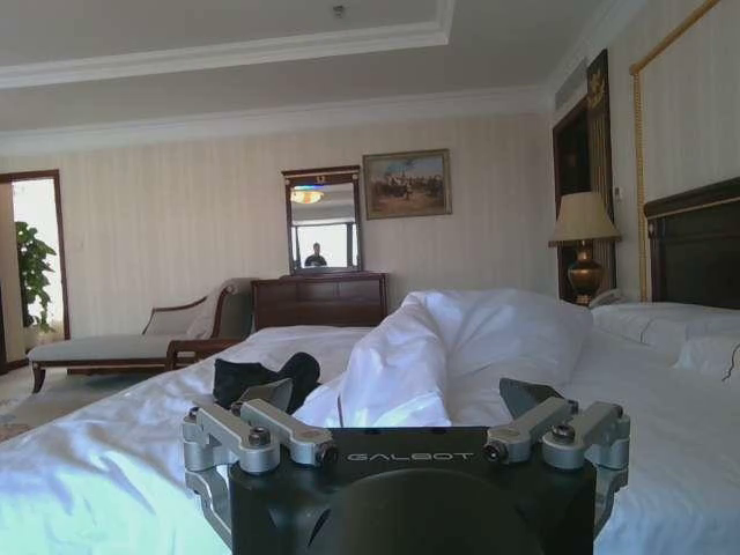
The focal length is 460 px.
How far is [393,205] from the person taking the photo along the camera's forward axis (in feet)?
13.94

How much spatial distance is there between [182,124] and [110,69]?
1.03 m

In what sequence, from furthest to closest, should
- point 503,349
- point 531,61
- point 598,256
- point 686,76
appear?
point 531,61 > point 598,256 > point 686,76 > point 503,349

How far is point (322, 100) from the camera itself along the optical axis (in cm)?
415.9

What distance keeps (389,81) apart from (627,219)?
221.5 cm

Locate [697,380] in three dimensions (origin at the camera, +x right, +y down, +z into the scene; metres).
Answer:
(0.848, 0.252, 1.172)

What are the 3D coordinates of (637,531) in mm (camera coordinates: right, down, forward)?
(376, 349, 637)

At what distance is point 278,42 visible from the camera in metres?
3.26

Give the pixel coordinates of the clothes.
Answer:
(264, 375)

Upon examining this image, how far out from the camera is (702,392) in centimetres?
107.4

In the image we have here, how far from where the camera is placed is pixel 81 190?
455.7 cm

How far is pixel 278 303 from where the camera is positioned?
3894 millimetres

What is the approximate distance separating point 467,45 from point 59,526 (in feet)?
11.61

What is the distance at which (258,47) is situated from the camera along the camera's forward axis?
10.822ft

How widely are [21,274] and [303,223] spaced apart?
133.32 inches

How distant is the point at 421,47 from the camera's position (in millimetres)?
3275

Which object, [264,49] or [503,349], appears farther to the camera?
[264,49]

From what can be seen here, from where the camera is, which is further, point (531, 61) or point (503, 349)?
point (531, 61)
